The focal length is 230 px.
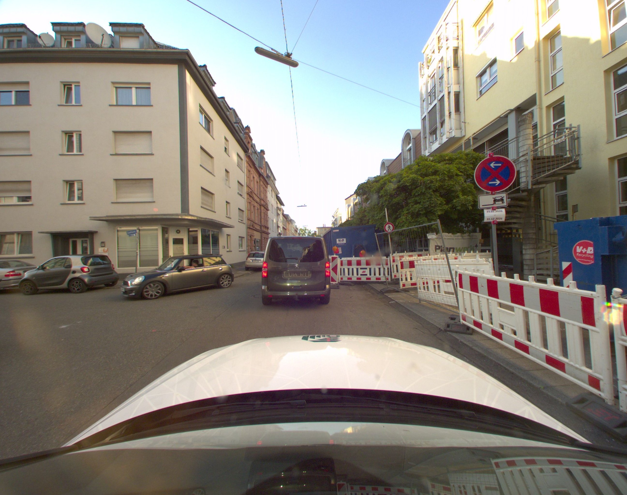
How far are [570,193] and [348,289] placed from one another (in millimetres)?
9018

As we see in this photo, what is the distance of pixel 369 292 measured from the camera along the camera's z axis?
8.15 metres

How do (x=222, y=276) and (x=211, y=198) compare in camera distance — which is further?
(x=211, y=198)

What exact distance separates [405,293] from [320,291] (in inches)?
108

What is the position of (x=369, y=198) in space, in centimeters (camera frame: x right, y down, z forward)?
(268, -246, 1218)

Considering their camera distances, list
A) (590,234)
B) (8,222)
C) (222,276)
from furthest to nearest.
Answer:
(8,222) → (222,276) → (590,234)

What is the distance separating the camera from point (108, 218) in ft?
40.1

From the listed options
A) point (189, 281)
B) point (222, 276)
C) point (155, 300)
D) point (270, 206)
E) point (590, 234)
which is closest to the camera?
point (590, 234)

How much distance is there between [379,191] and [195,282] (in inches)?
329

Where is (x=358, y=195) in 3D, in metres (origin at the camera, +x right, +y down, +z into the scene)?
(2.05, -2.52, 11.79)

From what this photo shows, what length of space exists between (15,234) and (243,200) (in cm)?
1537

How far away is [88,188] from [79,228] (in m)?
2.25

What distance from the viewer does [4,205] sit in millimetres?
13149

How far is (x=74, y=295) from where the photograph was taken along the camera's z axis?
28.9ft

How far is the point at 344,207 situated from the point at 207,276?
5802 centimetres

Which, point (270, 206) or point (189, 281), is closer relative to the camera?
point (189, 281)

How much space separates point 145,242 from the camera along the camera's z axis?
13.4 m

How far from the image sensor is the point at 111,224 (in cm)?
1320

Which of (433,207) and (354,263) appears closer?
(433,207)

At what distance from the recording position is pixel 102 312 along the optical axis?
6194 mm

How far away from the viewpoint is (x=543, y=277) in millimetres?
2506

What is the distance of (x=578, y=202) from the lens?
28.0 ft

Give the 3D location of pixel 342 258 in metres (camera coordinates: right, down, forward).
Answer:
(1.05, 0.53, 9.84)
